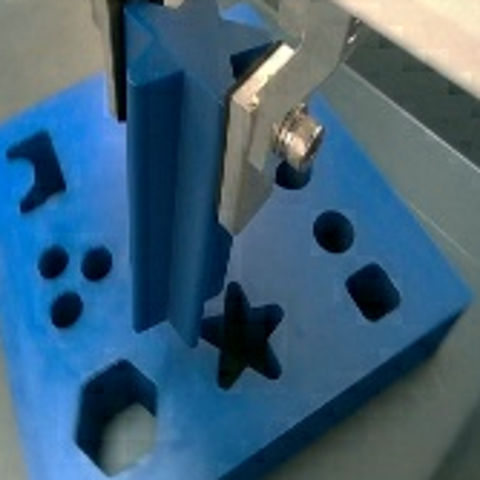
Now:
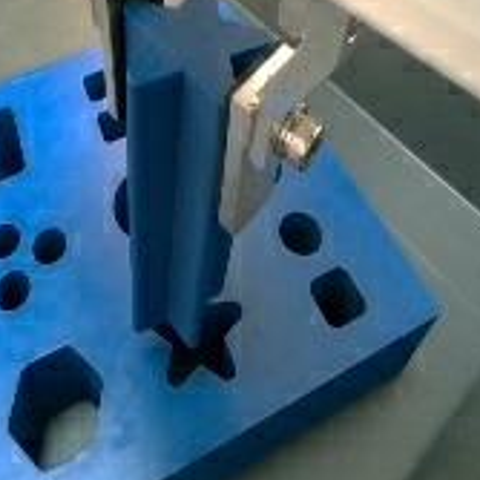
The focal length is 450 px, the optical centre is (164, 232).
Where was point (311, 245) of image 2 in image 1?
[345, 242]
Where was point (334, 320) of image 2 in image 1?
[372, 314]
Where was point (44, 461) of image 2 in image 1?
[106, 462]
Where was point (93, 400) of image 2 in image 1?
[148, 406]
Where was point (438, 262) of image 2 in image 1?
[466, 243]
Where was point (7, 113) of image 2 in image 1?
[44, 136]
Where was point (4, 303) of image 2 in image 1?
[59, 321]
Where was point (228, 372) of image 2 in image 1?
[273, 372]
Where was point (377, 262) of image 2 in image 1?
[409, 255]
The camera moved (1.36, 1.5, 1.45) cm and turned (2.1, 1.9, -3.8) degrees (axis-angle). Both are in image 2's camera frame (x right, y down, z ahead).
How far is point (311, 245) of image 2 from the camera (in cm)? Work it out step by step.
In image 1: (345, 242)
Lens distortion: small
With the camera's turn undone = (345, 242) rotated by (-2.1, -1.9, 3.8) degrees = (327, 270)
Disparity in y = 270 - 245 = 25 px
Pixels from centre = 270 - 232 = 38 px
Depth = (focal length × move down - pixels from centre × move ahead) / disparity = (450 × 1.5 - 38 × 1.45) / 25 = (675 - 55.1) / 25 = 619.9 / 25 = 24.8 cm
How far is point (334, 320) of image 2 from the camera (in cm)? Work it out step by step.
In image 1: (372, 314)
Lens distortion: small, but non-square pixels can throw off triangulation
Estimated depth ≈ 24.5 cm
